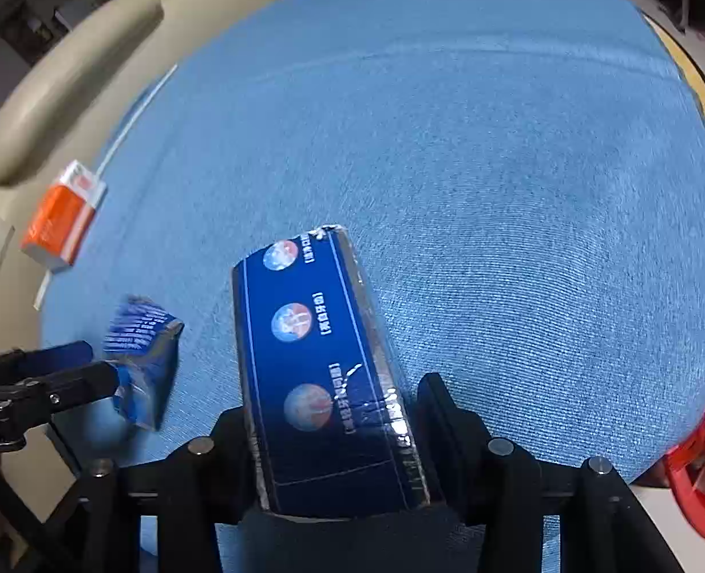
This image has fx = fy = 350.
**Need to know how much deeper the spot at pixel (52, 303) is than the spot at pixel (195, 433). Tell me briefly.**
The gap is 6.3 in.

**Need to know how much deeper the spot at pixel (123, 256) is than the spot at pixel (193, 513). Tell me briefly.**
The gap is 8.9 in.

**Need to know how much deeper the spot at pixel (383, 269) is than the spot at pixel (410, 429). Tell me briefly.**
The gap is 3.1 in.

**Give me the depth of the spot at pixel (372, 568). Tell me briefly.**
4.2 in or so.

